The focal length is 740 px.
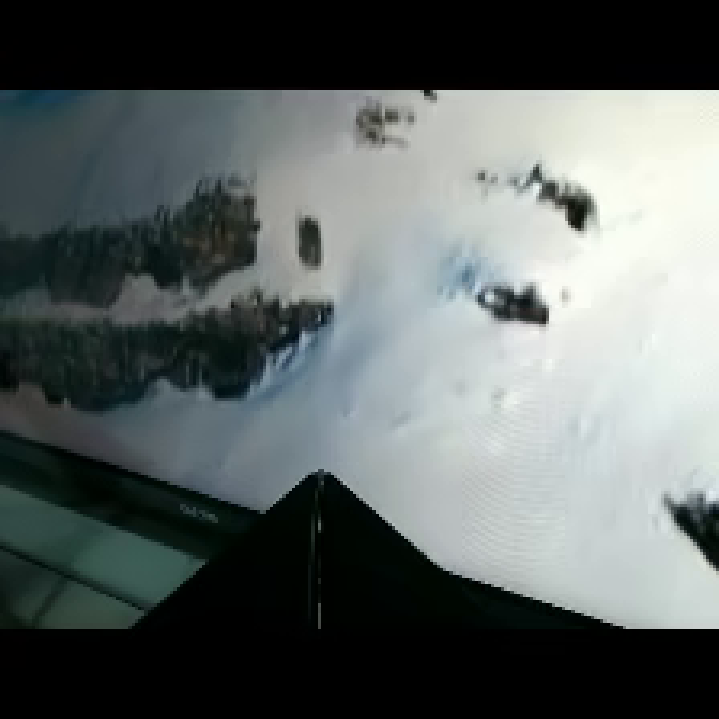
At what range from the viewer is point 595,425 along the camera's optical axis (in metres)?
0.33

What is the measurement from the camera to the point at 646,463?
0.32m

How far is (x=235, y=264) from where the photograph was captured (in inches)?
16.62

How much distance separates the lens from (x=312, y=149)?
395 millimetres

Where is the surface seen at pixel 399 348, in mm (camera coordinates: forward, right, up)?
(375, 45, 26)

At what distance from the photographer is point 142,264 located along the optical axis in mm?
457

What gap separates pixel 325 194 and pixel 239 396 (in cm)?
12.3

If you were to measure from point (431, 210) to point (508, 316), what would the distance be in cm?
6.6

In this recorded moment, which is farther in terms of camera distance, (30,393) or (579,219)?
(30,393)

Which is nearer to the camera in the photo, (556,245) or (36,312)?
(556,245)

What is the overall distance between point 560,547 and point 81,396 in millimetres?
313

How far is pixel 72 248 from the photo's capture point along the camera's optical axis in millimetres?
486

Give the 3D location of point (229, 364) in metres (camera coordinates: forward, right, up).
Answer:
(0.428, -0.048, 0.020)

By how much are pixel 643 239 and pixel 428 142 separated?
0.11 metres

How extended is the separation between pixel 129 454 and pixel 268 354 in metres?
0.12

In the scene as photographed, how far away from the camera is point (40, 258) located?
0.50 meters

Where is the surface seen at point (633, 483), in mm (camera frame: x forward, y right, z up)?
(322, 141, -37)

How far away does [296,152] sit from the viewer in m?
0.40

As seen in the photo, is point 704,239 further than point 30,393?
No

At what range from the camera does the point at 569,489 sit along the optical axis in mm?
336

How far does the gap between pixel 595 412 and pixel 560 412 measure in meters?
0.01
